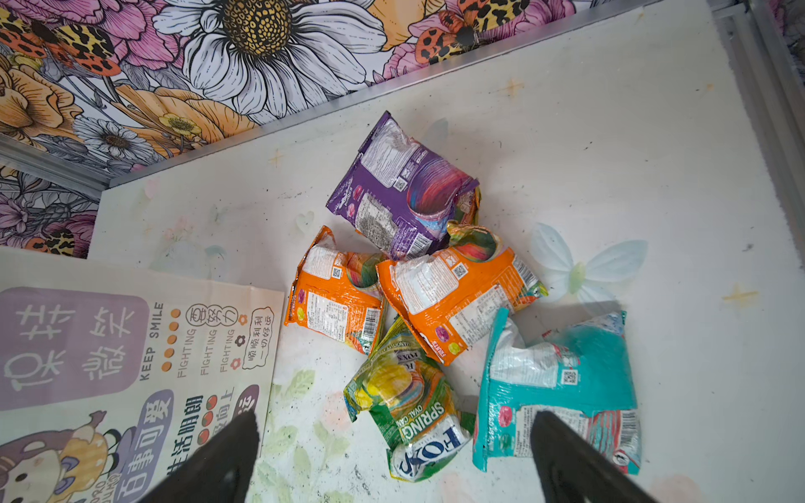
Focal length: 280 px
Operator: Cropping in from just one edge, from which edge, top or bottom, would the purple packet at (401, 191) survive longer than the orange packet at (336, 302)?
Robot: bottom
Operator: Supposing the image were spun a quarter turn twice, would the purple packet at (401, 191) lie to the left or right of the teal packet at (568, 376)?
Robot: right
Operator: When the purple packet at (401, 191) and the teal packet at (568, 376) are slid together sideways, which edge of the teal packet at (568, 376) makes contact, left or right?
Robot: left
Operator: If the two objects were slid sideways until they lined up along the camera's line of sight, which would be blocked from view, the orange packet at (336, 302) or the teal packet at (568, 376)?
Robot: the orange packet
